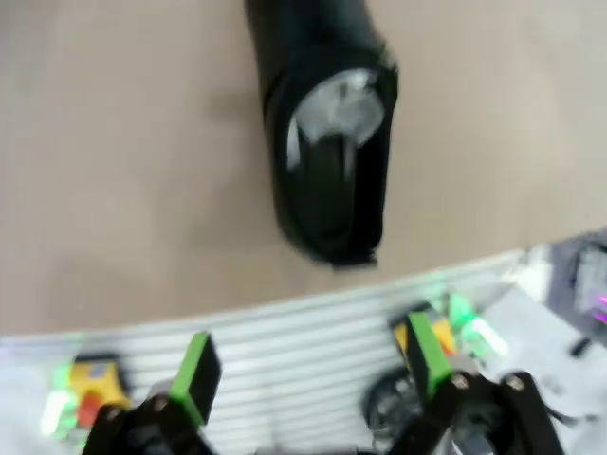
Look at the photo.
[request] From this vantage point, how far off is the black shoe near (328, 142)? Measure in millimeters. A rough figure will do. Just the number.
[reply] 183
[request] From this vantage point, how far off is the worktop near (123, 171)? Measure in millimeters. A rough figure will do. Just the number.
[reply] 235
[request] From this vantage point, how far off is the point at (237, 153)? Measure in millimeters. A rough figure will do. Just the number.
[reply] 252
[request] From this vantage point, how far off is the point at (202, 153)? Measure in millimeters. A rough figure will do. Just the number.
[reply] 245
